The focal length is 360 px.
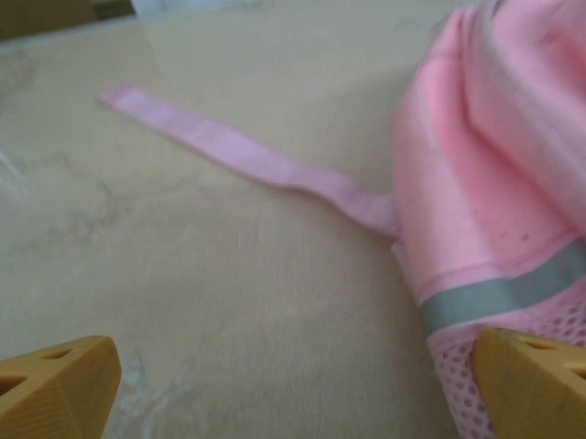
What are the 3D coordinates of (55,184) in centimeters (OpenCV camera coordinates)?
(-14.5, -2.0, 22.0)

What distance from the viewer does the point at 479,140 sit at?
0.126 meters

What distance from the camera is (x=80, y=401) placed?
0.259 ft

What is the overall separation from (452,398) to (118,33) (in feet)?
1.301

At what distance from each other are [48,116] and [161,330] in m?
0.211

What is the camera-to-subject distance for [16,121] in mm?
267

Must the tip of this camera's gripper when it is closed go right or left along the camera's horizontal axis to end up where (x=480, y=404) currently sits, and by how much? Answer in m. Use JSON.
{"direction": "right", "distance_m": 0.050}

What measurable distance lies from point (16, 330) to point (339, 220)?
0.160 metres

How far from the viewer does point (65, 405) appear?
0.074m

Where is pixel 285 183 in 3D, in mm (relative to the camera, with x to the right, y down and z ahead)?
(-2, -19, 200)

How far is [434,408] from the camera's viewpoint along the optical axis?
12.7 cm

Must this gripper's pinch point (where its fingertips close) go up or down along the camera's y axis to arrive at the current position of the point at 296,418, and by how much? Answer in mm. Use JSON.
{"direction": "down", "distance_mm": 39}

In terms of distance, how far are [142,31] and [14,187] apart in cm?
20.2

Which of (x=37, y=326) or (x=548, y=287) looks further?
(x=37, y=326)

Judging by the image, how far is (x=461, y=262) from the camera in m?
0.101

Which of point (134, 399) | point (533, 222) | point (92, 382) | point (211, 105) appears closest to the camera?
point (92, 382)

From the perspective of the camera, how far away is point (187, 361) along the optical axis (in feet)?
0.477

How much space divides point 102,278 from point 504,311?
16.9 cm

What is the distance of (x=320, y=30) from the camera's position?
30.4 centimetres

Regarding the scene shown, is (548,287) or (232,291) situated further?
(232,291)

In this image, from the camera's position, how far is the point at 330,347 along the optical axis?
0.471 ft

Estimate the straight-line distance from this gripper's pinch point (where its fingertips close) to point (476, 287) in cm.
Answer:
5.3

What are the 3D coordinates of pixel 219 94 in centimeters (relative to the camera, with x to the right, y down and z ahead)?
(-5.1, -8.9, 26.0)

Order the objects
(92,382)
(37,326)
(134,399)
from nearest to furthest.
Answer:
(92,382) → (134,399) → (37,326)

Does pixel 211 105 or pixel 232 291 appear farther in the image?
pixel 211 105

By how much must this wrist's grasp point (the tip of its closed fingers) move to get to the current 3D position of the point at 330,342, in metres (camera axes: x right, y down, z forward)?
(0.016, 0.017, 0.051)

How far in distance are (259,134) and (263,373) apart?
0.472 feet
